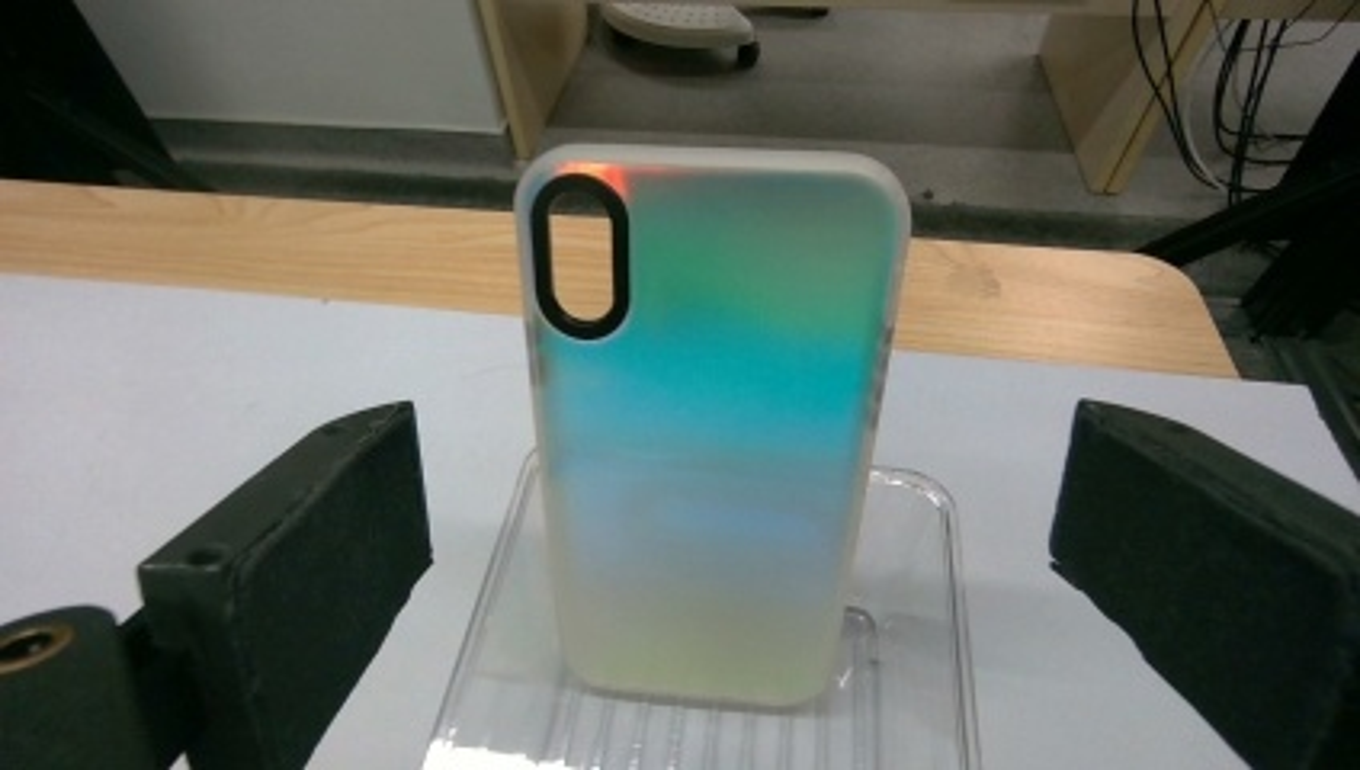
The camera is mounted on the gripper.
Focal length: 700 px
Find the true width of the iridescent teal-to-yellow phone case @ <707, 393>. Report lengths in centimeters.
Width-wise, the iridescent teal-to-yellow phone case @ <707, 393> comes in at 7.2 centimeters.
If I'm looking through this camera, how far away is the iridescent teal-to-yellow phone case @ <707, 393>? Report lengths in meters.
In camera coordinates, the iridescent teal-to-yellow phone case @ <707, 393> has a depth of 0.145 meters.
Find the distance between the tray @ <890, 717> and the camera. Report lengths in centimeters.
The camera is separated from the tray @ <890, 717> by 19.2 centimeters.
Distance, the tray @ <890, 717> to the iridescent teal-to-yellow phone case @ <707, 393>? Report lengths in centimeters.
A straight line from the tray @ <890, 717> to the iridescent teal-to-yellow phone case @ <707, 393> would be 11.5 centimeters long.
